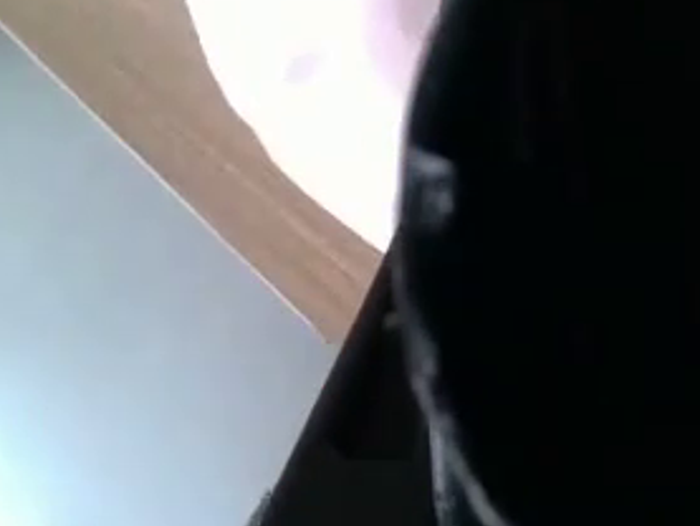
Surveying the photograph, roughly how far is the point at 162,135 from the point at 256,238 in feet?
0.30

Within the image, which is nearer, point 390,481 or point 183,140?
point 390,481

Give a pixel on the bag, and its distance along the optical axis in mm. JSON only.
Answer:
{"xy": [296, 3], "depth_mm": 289}

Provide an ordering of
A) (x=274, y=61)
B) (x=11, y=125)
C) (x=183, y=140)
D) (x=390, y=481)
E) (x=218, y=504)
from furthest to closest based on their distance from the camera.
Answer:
(x=11, y=125), (x=218, y=504), (x=183, y=140), (x=274, y=61), (x=390, y=481)

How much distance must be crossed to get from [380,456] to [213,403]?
1.14 meters

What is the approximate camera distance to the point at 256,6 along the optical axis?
275mm

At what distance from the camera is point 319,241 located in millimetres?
389

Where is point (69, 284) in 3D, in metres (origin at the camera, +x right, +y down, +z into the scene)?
(-0.422, 0.033, 1.404)

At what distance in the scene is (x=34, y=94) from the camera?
1567 millimetres

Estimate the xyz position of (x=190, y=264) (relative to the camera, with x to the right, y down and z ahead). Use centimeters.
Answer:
(-22.5, 0.1, 129.9)

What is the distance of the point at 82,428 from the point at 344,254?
40.79 inches

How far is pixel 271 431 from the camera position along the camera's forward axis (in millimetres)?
1167

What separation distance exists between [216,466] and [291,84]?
984 millimetres

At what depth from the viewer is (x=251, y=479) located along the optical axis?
1160 millimetres

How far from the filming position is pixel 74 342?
53.84 inches

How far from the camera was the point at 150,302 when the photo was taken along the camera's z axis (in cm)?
131.6

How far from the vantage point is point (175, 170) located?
44.6 cm

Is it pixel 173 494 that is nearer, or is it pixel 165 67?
pixel 165 67
